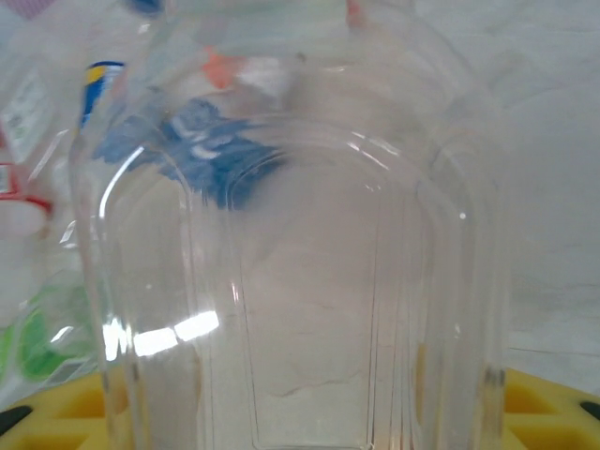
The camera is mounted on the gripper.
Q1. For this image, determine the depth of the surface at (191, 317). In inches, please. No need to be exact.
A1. 10 inches

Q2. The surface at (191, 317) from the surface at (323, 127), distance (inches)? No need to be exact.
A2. 6 inches

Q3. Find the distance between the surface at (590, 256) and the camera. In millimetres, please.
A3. 148 millimetres

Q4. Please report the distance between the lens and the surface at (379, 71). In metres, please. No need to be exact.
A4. 0.21 metres

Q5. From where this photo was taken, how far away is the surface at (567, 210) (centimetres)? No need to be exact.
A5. 16 centimetres

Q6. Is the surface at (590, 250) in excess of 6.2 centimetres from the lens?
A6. Yes

